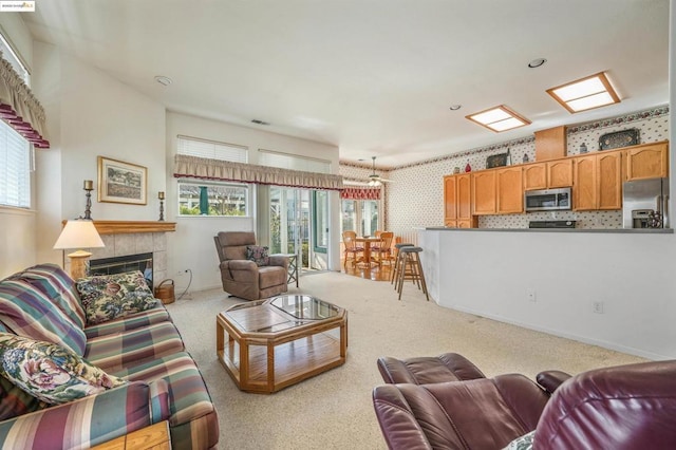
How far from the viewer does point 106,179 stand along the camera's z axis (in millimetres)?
3209

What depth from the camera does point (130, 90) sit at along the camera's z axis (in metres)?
3.49

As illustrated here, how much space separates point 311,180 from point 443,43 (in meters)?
3.50

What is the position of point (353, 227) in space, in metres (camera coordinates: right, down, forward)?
(0.46, 0.08, 8.05)

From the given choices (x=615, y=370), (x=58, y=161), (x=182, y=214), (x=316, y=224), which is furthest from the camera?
(x=316, y=224)

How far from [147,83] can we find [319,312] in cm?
352

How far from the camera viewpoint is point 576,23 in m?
2.33

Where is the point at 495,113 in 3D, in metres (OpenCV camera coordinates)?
(2.46, -1.73, 4.20)

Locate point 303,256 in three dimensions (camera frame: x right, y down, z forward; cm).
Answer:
(-79, 72, 624)

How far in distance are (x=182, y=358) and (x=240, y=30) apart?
8.69ft

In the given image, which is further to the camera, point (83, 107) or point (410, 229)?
point (410, 229)

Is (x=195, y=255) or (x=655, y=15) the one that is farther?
(x=195, y=255)

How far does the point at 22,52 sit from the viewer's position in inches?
94.4

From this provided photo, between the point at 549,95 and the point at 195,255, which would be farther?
the point at 195,255

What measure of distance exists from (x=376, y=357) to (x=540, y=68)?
352 centimetres

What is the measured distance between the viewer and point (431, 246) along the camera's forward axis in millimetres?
4117

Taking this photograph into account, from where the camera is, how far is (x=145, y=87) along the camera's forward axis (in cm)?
347

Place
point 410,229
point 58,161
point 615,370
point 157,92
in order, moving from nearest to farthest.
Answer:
point 615,370
point 58,161
point 157,92
point 410,229

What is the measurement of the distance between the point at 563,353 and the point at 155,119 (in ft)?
17.9

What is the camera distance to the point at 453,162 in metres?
6.70

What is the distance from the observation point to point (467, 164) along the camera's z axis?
628 cm

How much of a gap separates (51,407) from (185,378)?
429 mm

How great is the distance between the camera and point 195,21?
7.63ft
